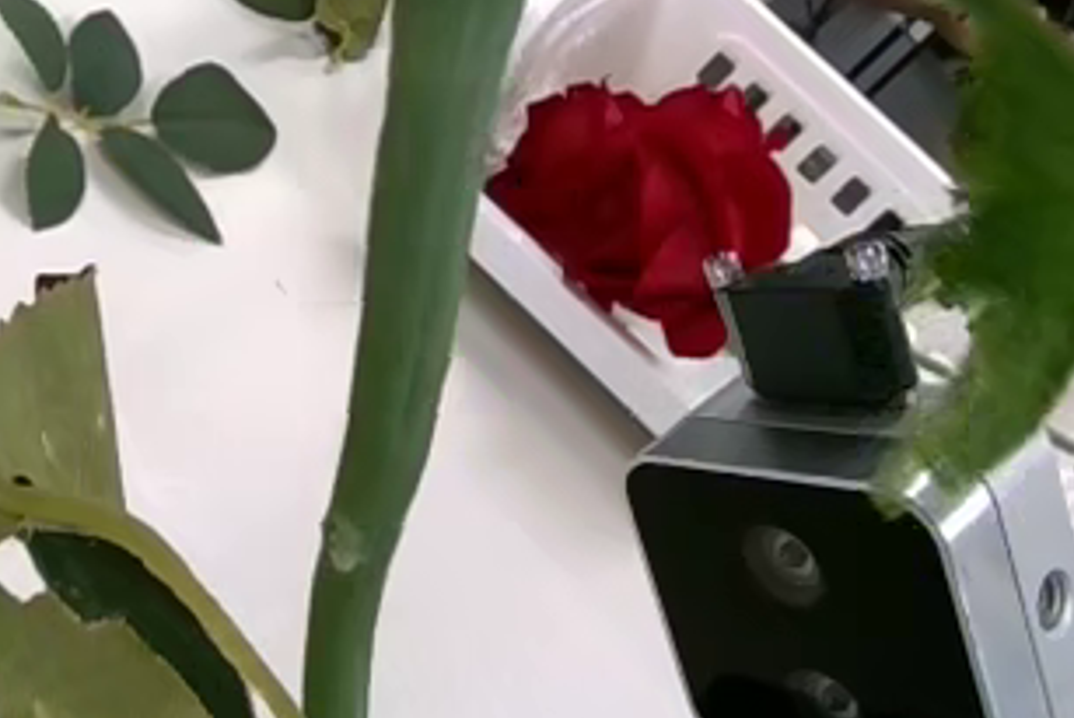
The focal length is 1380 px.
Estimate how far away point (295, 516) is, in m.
0.44
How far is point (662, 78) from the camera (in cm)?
77.5
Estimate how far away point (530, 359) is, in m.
0.58
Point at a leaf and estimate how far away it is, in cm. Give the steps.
Position in the image: (204, 113)
Edge pixels: (174, 82), (251, 168)
Apparent size = sqrt((251 - 174)^2 + (168 - 82)^2) = 115 px
Physical size: about 4.7 cm
Depth = focal length * physical size / apparent size = 1380 * 4.7 / 115 = 56.4 cm
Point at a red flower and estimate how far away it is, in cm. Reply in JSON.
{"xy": [624, 201], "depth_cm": 55.2}
